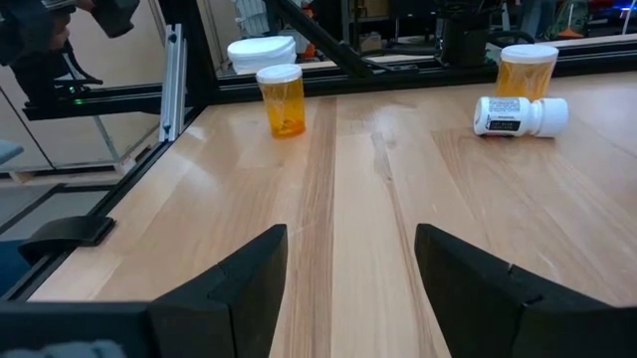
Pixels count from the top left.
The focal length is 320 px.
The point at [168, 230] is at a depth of 23.5 centimeters.
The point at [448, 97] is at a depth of 39.4 centimeters.
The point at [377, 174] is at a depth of 26.9 centimeters.
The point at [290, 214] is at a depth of 23.6 centimeters.
